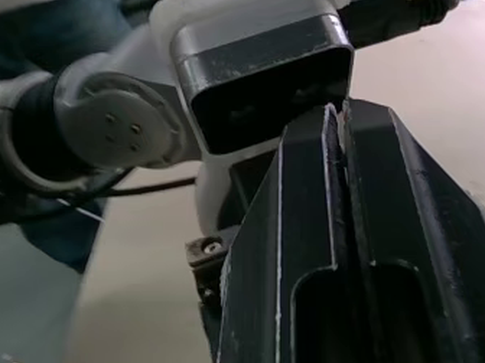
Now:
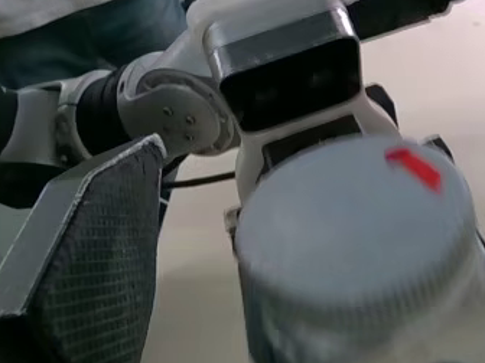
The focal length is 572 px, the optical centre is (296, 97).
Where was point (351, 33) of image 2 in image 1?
[345, 42]
